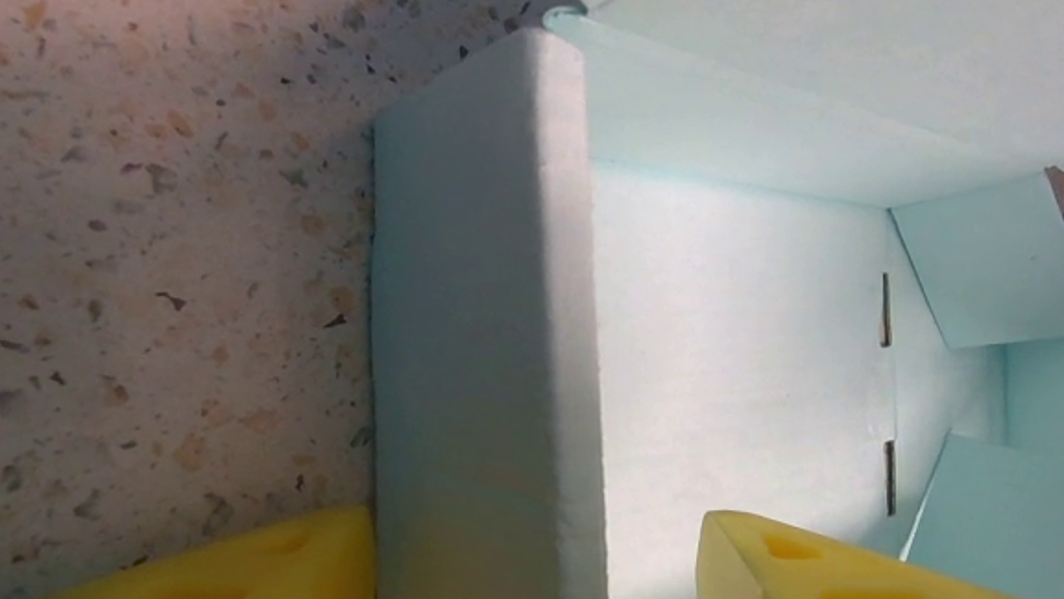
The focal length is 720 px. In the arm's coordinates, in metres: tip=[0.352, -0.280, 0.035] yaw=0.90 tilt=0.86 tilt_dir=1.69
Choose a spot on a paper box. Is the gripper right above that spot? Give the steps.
Paper box: pixel (725, 235)
Where the gripper would land: (447, 515)
Error right in the picture ≈ 0.065 m
Error up in the picture ≈ 0.050 m
Picture right, in the arm's axes = (cos(yaw), sin(yaw)) = (cos(0.90), sin(0.90)) = (0.622, 0.783)
Picture up, in the arm's axes = (-sin(yaw), cos(yaw)) = (-0.783, 0.622)
Move = error right × picture right + error up × picture up = 0.065 × (0.622, 0.783) + 0.050 × (-0.783, 0.622) = (0.001, 0.082) m
Target = tip + move = (0.352, -0.280) + (0.001, 0.082) = (0.353, -0.198) m
Length of the move = √(0.001² + 0.082²) = 0.082 m
Lined up (within 0.02 m)? 0.082 ≥ 0.02, so no
